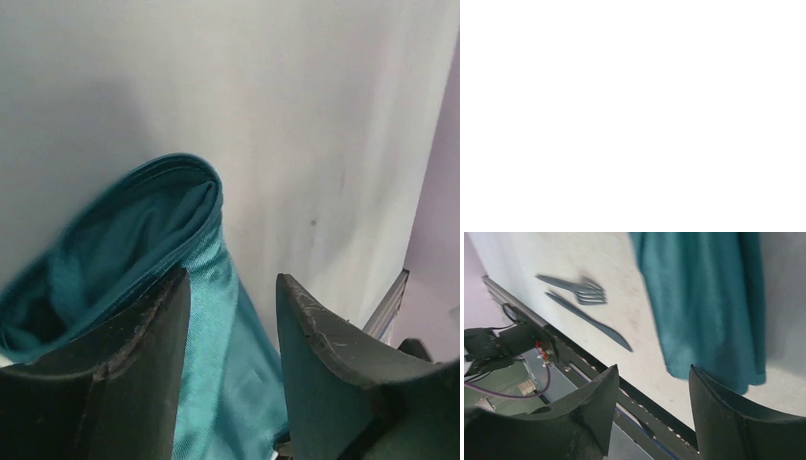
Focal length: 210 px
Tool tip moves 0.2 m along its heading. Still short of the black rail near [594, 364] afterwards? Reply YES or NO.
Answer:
NO.
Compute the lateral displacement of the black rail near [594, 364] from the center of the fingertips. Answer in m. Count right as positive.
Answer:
-0.102
